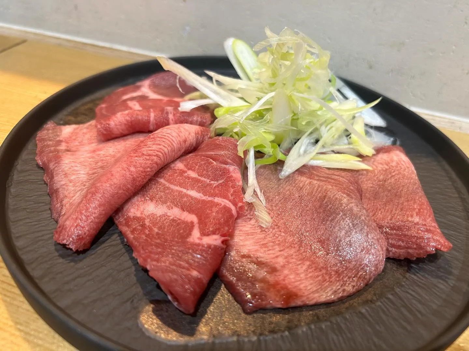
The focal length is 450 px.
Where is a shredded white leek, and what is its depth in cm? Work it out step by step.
Position in the image: (283, 108)
Edge pixels: (157, 57), (373, 151)
Apparent size = √((373 − 157)² + (151 − 57)²) = 236 px
True size ≈ 10.0 cm
Depth = focal length × true size / apparent size = 450 × 10.0 / 236 = 19.1 cm
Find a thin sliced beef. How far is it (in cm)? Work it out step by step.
Position in the image: (185, 220)
Edge pixels: (160, 286), (218, 137)
Apparent size = √((218 − 160)² + (286 − 137)²) = 160 px
True size ≈ 5.5 cm
Depth = focal length × true size / apparent size = 450 × 5.5 / 160 = 15.5 cm
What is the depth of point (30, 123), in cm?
19.3
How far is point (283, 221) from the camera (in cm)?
16.4
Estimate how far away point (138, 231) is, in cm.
15.4
